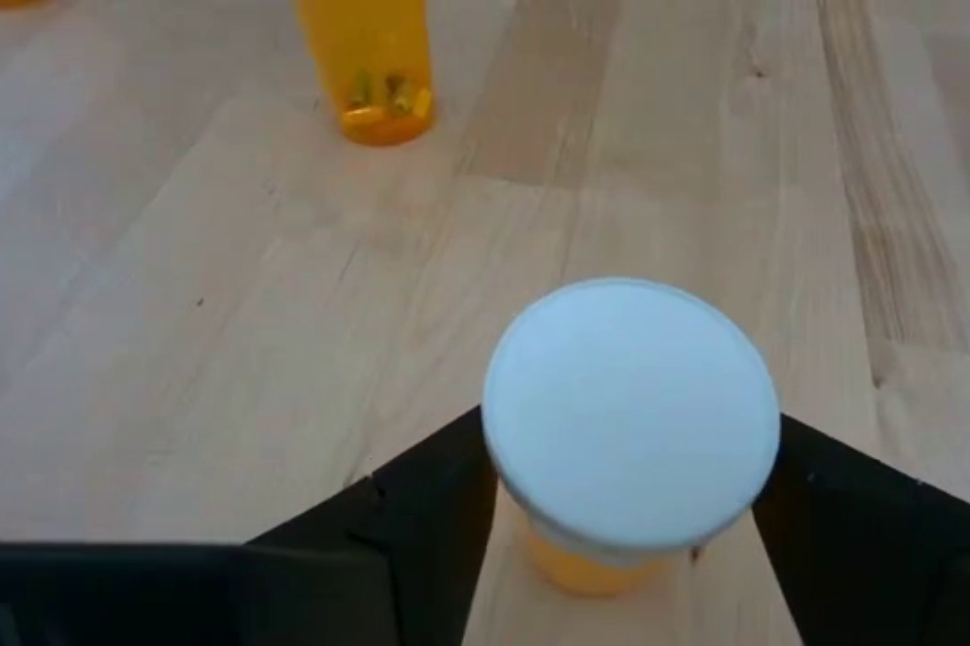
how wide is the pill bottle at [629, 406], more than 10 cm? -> no
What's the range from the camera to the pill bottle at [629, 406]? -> 85 mm
